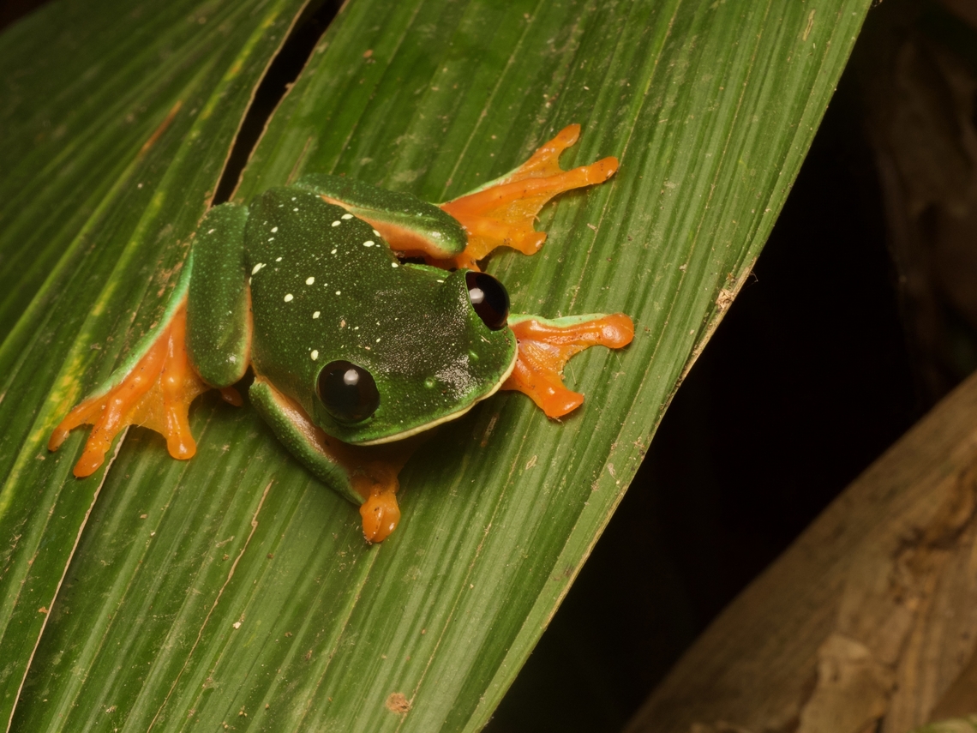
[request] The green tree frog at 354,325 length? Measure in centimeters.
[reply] 7.5cm
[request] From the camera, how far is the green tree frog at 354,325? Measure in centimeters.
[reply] 10.5cm
